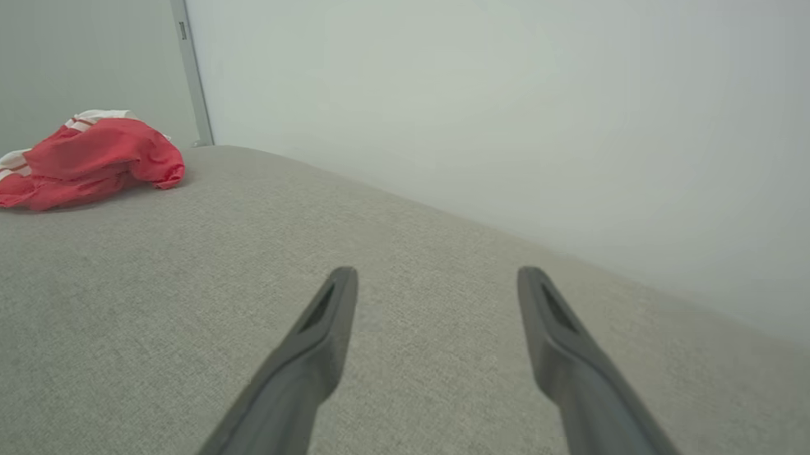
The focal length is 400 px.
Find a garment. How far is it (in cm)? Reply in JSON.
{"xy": [104, 153], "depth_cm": 41.0}
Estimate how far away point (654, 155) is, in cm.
50.2
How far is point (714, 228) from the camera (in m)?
0.495
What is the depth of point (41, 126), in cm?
75.9
